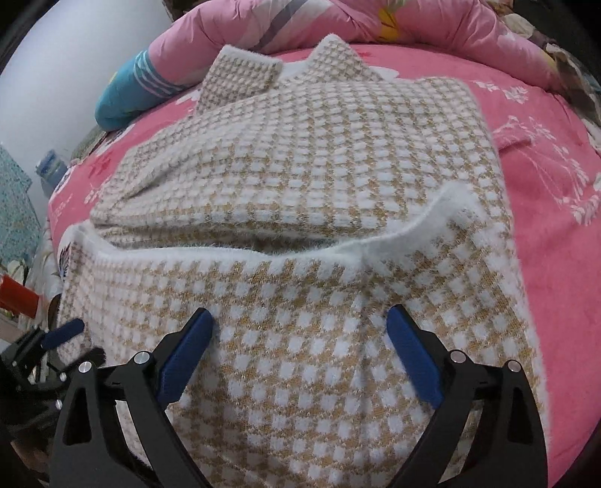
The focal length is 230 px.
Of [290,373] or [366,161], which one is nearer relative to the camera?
[290,373]

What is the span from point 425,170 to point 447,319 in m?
0.083

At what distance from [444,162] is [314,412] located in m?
0.153

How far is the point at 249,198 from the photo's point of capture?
0.125 m

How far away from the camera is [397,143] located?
0.417ft

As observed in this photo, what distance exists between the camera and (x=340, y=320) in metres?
0.100

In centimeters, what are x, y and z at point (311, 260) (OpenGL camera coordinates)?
(0.6, -0.6, -11.0)

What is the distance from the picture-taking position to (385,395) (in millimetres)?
82

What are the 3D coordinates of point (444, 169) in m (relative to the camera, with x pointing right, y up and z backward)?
(0.088, 0.047, -0.112)

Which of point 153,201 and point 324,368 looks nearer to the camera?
point 324,368

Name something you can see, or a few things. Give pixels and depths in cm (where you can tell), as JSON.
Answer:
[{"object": "bedspread", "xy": [555, 187]}, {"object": "sweater", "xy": [319, 169], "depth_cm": 13.4}]

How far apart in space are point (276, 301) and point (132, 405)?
0.078 metres

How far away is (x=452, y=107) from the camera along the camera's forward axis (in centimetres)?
12.5

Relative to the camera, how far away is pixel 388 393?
82 millimetres

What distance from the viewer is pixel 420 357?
0.070 metres

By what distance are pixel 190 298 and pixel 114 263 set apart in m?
0.105

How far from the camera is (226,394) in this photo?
90 millimetres

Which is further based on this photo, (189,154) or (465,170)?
(189,154)
